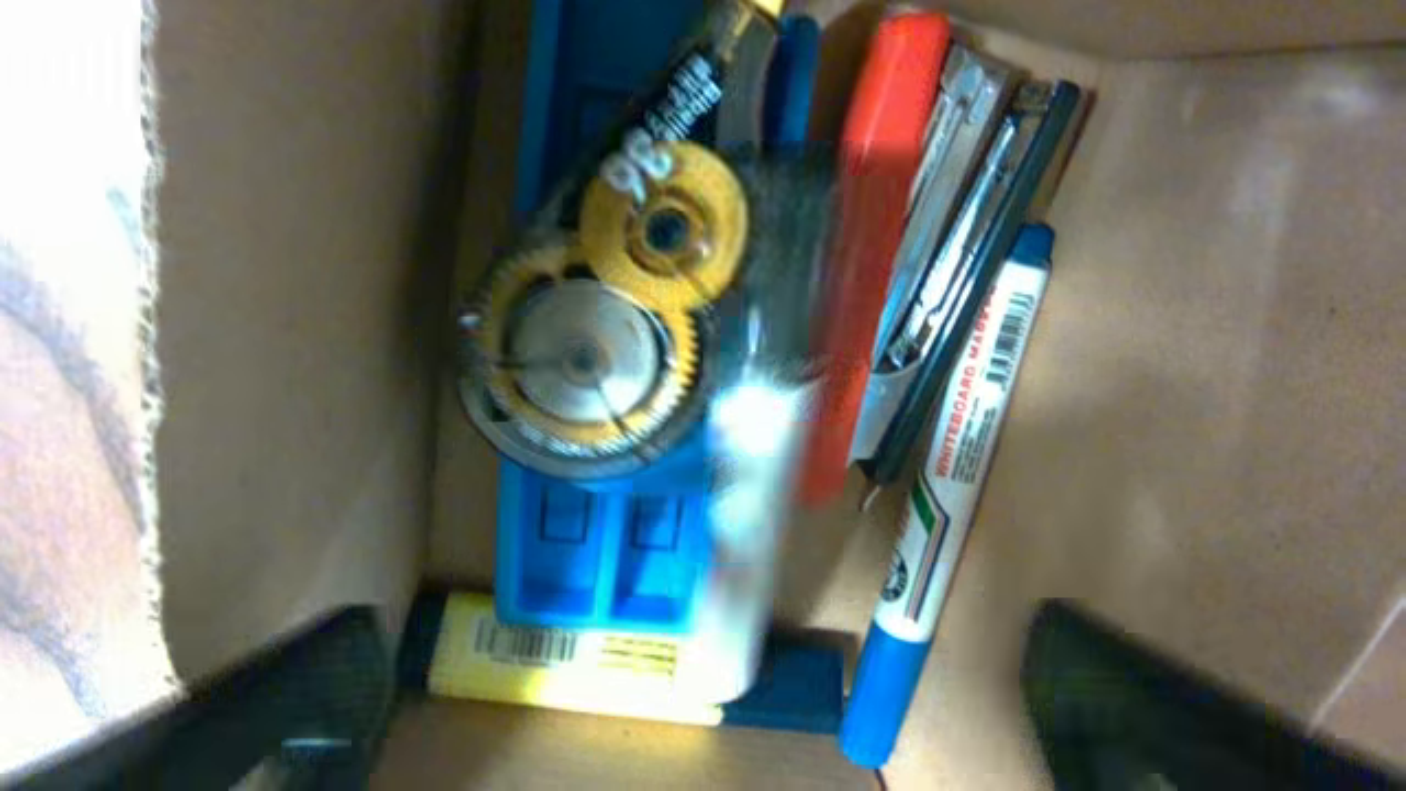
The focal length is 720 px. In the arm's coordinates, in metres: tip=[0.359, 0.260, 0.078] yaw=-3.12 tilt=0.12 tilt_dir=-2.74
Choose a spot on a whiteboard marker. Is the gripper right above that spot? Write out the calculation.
Whiteboard marker: at (961, 473)
Going straight down, the gripper lands at: (666, 454)
Gap right in the picture ≈ 0.069 m
Gap up in the picture ≈ -0.011 m
Picture right, in the arm's axes = (cos(yaw), sin(yaw)) = (cos(-3.12), sin(-3.12)) = (-1.000, -0.022)
Picture up, in the arm's axes = (-sin(yaw), cos(yaw)) = (0.022, -1.000)
Move = gap right * picture right + gap up * picture up = 0.069 * (-1.000, -0.022) + (-0.011) * (0.022, -1.000) = (-0.069, 0.009) m
Goal = tip + move = (0.359, 0.260) + (-0.069, 0.009) = (0.290, 0.269) m
Length of the move = sqrt((-0.069)^2 + 0.009^2) = 0.070 m
Lined up (within 0.02 m)? 0.070 >= 0.02, so no
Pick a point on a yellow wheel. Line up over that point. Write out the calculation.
Yellow wheel: at (592, 328)
Going straight down, the gripper lands at: (666, 454)
Gap right in the picture ≈ -0.013 m
Gap up in the picture ≈ 0.031 m
Picture right, in the arm's axes = (cos(yaw), sin(yaw)) = (cos(-3.12), sin(-3.12)) = (-1.000, -0.022)
Picture up, in the arm's axes = (-sin(yaw), cos(yaw)) = (0.022, -1.000)
Move = gap right * picture right + gap up * picture up = -0.013 * (-1.000, -0.022) + 0.031 * (0.022, -1.000) = (0.014, -0.031) m
Goal = tip + move = (0.359, 0.260) + (0.014, -0.031) = (0.373, 0.229) m
Length of the move = sqrt(0.014^2 + (-0.031)^2) = 0.034 m
Lined up already (within 0.02 m)? 0.034 >= 0.02, so no
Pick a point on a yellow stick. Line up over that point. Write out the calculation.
Yellow stick: at (578, 655)
Going straight down, the gripper lands at: (666, 454)
Gap right in the picture ≈ -0.022 m
Gap up in the picture ≈ -0.063 m
Picture right, in the arm's axes = (cos(yaw), sin(yaw)) = (cos(-3.12), sin(-3.12)) = (-1.000, -0.022)
Picture up, in the arm's axes = (-sin(yaw), cos(yaw)) = (0.022, -1.000)
Move = gap right * picture right + gap up * picture up = -0.022 * (-1.000, -0.022) + (-0.063) * (0.022, -1.000) = (0.021, 0.063) m
Goal = tip + move = (0.359, 0.260) + (0.021, 0.063) = (0.380, 0.323) m
Length of the move = sqrt(0.021^2 + 0.063^2) = 0.066 m
Lined up already (within 0.02 m)? 0.066 >= 0.02, so no
